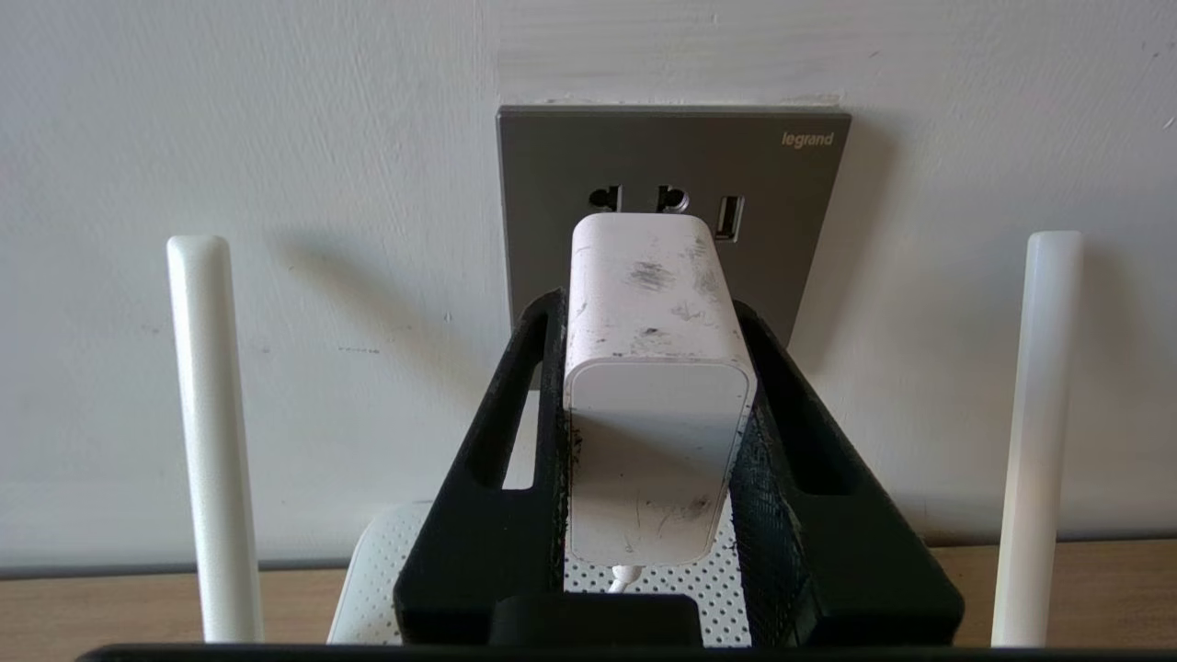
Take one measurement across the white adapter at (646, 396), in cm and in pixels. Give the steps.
True size ≈ 3.0 cm
Edges: (564, 394), (752, 400)
Size in pixels = √((752 − 564)² + (400 − 394)²) = 188 px
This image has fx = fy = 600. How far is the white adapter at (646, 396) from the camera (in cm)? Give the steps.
Distance = focal length × true size ÷ size in pixels = 600 × 3.0 ÷ 188 = 9.6 cm
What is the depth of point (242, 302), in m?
0.175
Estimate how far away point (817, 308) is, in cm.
18.5
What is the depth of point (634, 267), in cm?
11.1
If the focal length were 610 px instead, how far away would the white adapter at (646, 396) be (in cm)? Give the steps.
Distance = focal length × true size ÷ size in pixels = 610 × 3.0 ÷ 188 = 9.7 cm
